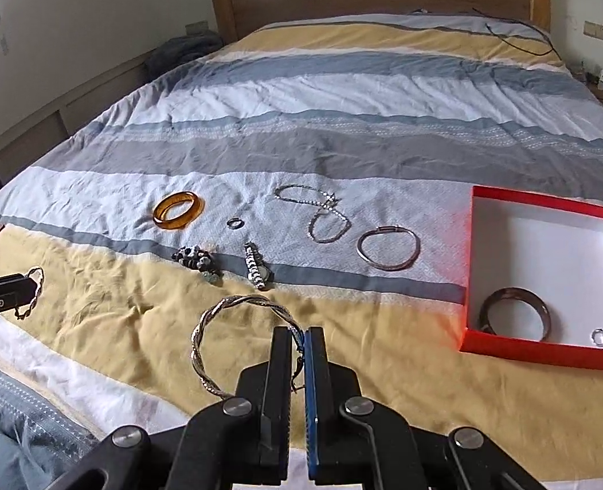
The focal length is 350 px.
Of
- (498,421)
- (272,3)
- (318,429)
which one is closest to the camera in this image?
(318,429)

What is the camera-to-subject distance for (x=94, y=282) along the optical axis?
0.412 metres

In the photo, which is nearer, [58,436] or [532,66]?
[58,436]

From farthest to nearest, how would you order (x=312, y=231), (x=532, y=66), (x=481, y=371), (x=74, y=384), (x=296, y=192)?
(x=532, y=66) → (x=296, y=192) → (x=312, y=231) → (x=74, y=384) → (x=481, y=371)

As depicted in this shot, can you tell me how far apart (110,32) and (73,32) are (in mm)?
263

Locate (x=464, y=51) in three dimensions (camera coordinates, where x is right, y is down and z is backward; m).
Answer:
(0.642, -0.760, -1.132)

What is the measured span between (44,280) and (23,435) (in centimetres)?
26.3

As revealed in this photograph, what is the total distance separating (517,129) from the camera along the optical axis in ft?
1.868

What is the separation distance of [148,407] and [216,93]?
0.949m

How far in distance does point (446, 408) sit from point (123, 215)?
524 mm

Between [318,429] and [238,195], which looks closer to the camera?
[318,429]

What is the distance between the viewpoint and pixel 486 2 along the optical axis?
1271mm

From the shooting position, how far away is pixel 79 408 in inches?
10.51

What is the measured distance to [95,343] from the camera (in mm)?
332

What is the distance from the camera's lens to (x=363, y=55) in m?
1.134

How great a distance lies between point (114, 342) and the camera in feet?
1.080

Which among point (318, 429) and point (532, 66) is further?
point (532, 66)

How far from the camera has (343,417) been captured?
72 mm

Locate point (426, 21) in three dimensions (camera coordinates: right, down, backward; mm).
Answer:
(551, -978, -1255)

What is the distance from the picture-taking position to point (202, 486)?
4.8 centimetres

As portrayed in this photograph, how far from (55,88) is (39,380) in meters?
1.636

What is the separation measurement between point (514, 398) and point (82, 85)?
2.030 meters

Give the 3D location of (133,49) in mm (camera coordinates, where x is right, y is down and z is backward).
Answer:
(-994, -1171, -1701)
